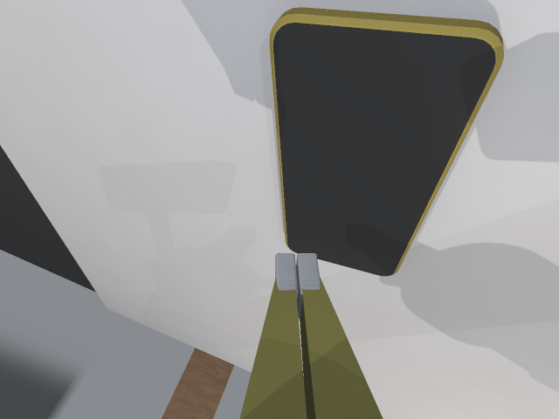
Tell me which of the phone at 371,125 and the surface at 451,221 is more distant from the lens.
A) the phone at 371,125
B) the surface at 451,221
B
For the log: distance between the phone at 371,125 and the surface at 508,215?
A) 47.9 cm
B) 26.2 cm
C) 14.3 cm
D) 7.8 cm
D
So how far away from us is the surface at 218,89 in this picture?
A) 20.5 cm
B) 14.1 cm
B
